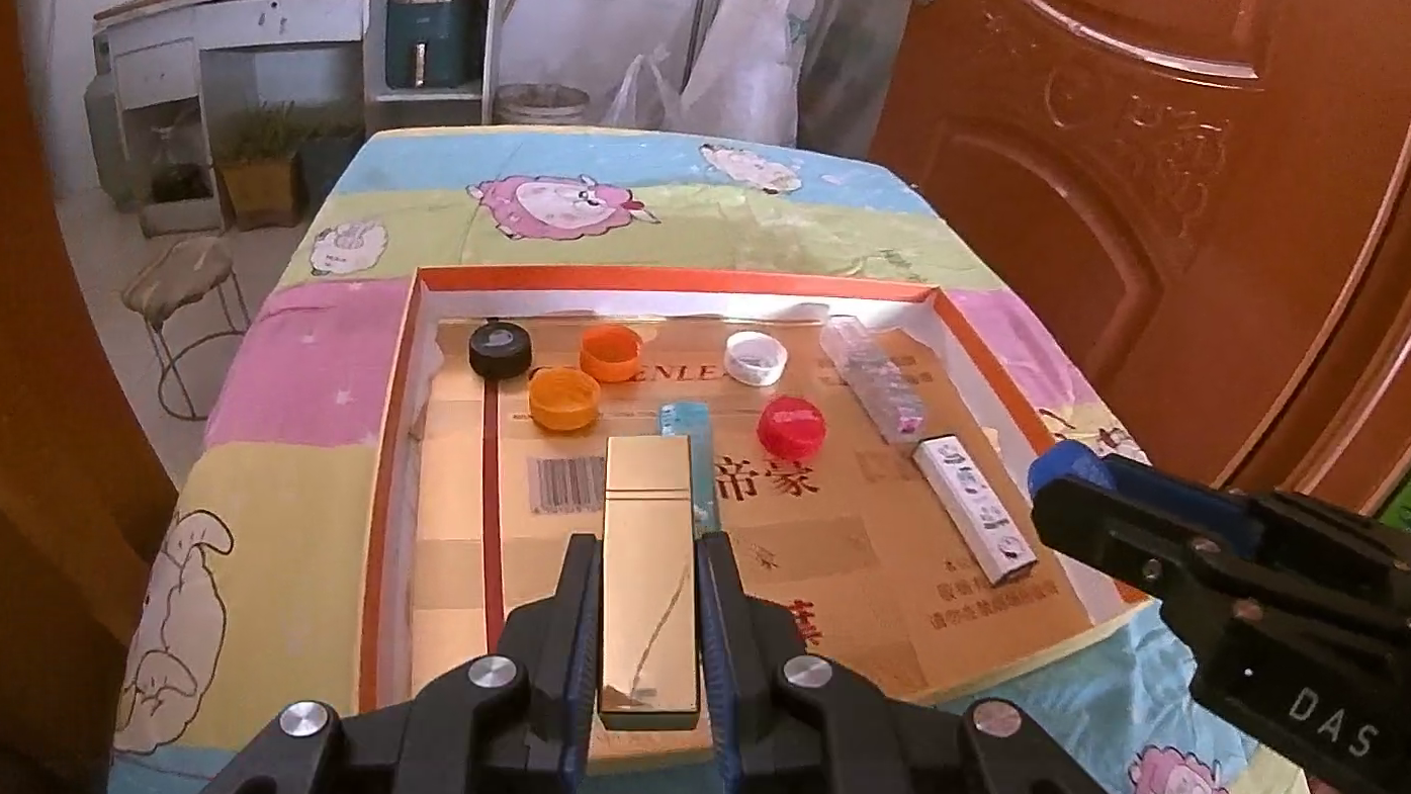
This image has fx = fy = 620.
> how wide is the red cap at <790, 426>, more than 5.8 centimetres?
no
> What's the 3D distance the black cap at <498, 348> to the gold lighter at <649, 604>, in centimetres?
I get 19.2 centimetres.
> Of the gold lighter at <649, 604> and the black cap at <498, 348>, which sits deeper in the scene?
The black cap sits farther back.
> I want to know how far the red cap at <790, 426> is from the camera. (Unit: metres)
Maybe 0.264 metres.
